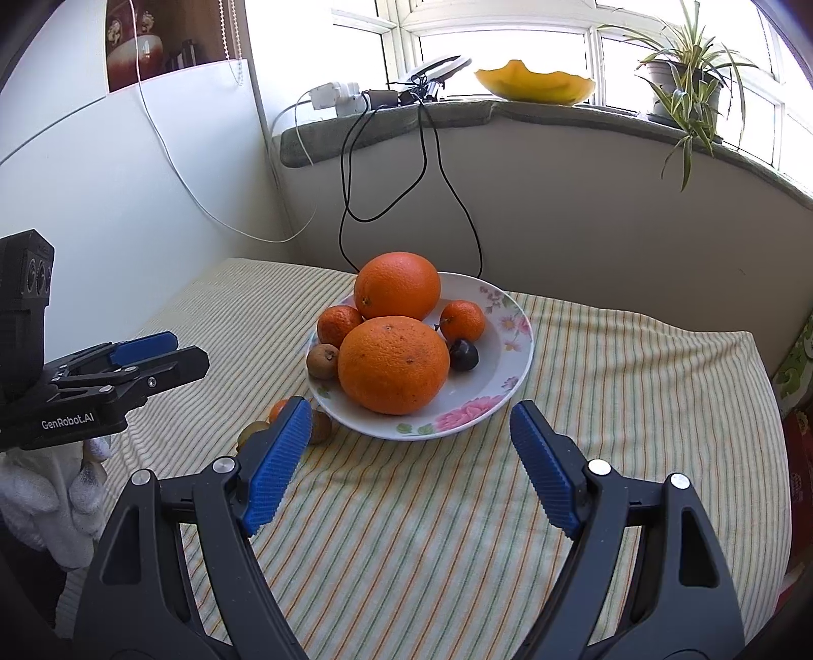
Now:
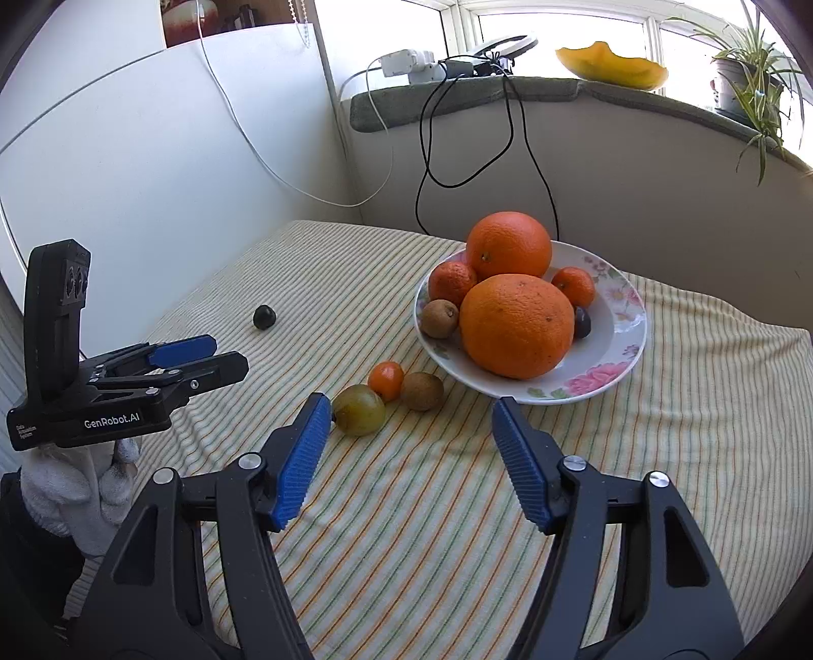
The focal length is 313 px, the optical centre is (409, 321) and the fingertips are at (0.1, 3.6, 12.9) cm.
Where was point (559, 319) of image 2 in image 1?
[422, 360]
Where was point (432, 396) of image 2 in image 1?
[323, 430]
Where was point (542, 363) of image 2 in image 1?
[407, 402]
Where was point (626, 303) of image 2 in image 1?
[516, 333]
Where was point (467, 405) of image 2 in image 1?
[353, 437]
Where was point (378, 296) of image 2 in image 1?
[290, 335]
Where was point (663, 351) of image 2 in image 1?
[563, 376]
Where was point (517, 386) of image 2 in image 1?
[389, 422]
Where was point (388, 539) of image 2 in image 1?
[285, 553]
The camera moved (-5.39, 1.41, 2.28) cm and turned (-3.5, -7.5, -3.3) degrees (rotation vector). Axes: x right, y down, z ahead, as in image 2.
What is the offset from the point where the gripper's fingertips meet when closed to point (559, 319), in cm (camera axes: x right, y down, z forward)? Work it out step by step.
Match in image 1: (422, 360)
Lens distortion: too large to triangulate
Estimated depth ~ 16.3 cm
Right of the camera ~ 8.5 cm
Down from the camera ~ -0.1 cm
From the fingertips = (right, down, depth) - fingertips = (8.5, -0.1, 16.3) - (0.1, 3.6, 12.9) = (8.4, -3.7, 3.4) cm
Between the fingers? no
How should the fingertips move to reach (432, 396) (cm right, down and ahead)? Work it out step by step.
Match in image 1: (323, 430)
Lens distortion: too large to triangulate
Estimated depth ~ 18.8 cm
Right of the camera = (x - centre x) * depth / focal length = (432 - 409) * 18.8 / 313 = 1.4 cm
Down from the camera = (y - centre y) * depth / focal length = (396 - 321) * 18.8 / 313 = 4.5 cm
From the fingertips = (right, down, depth) - fingertips = (1.4, 4.5, 18.8) - (0.1, 3.6, 12.9) = (1.3, 0.9, 5.9) cm
Between the fingers? no
